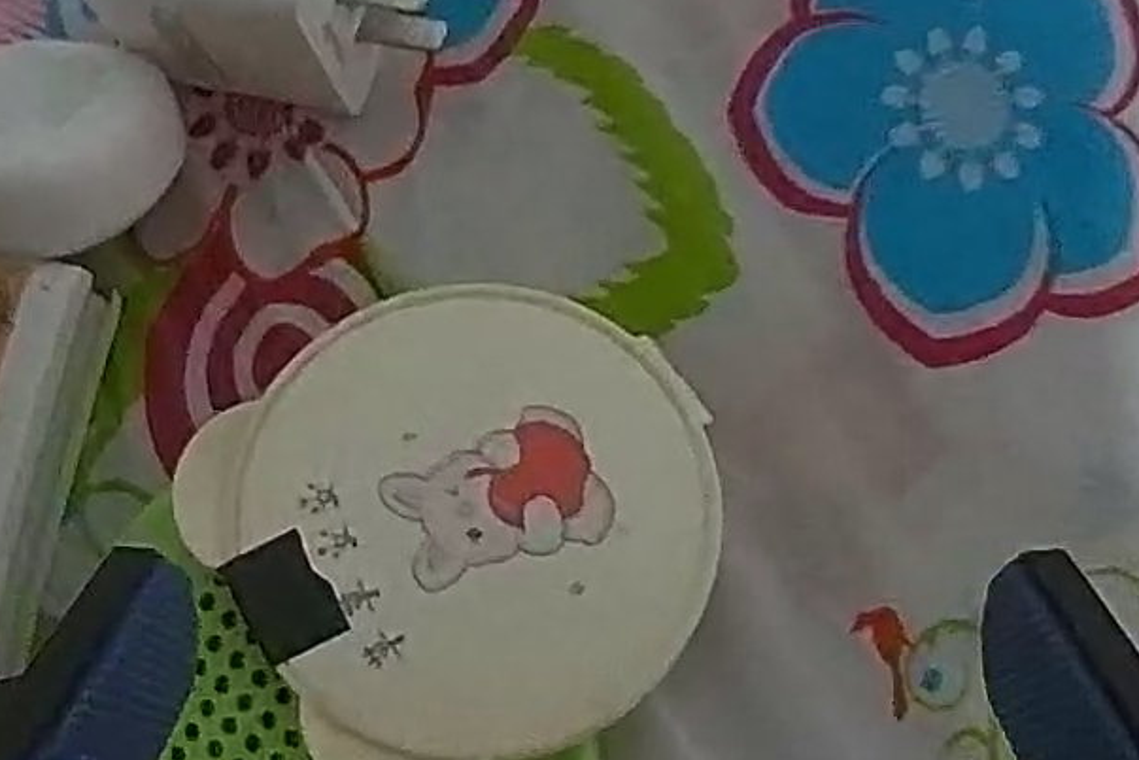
- If the small black block @ (282, 587) is going to bump into the cream bear-shaped disc by moving sideways, it has to move which way in the picture, right or left?
- right
- Would sliding the cream bear-shaped disc a little leftward in the image bring it nearer to the small black block @ (282, 587)?
- yes
